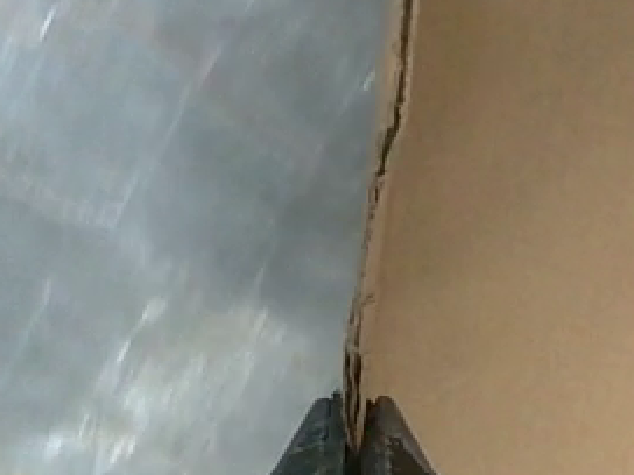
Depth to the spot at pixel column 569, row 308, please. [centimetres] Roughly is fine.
17
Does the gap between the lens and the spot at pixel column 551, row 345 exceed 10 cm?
Yes.
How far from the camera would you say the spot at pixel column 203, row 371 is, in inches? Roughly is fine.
7
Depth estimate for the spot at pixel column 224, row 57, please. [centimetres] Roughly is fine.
16
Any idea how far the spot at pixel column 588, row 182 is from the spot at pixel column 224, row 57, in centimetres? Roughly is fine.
7
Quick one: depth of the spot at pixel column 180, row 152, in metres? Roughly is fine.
0.16
